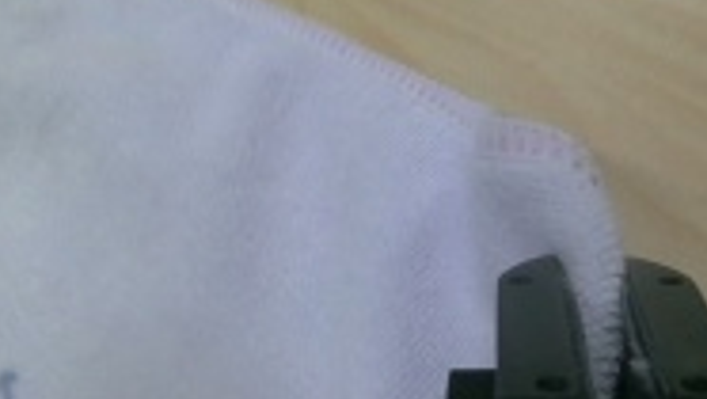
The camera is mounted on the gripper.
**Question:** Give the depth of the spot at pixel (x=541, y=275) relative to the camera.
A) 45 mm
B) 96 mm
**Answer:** B) 96 mm

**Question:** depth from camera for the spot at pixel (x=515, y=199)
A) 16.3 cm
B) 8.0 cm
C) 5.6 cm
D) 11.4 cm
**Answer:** D) 11.4 cm

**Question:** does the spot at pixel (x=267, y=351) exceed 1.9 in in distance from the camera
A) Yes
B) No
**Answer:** A) Yes

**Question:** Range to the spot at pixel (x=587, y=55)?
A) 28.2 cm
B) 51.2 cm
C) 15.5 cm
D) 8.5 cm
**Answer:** C) 15.5 cm

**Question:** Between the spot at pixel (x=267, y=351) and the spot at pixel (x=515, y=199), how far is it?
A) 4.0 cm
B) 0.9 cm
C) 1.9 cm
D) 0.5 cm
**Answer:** A) 4.0 cm

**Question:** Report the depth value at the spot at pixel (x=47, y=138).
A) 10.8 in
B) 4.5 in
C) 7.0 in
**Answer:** C) 7.0 in

